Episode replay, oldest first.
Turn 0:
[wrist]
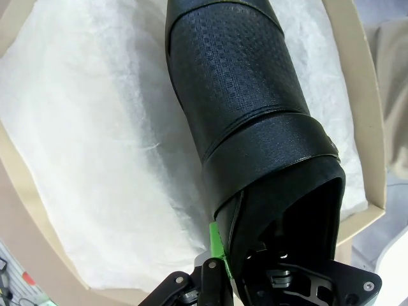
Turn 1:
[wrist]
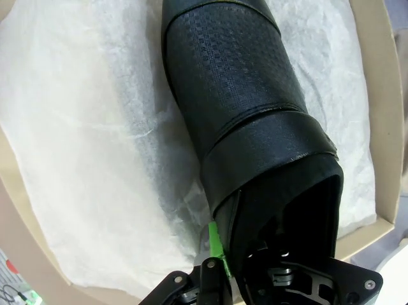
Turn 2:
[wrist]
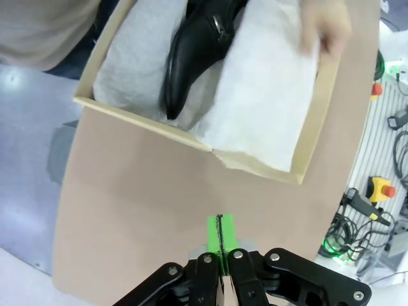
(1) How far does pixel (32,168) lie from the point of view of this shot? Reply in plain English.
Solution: Roughly 1.148 metres.
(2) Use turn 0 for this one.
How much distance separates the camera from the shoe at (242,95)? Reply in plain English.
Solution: I'd say 0.099 metres.
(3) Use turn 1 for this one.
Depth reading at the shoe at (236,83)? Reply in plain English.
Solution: 0.099 metres, roughly.
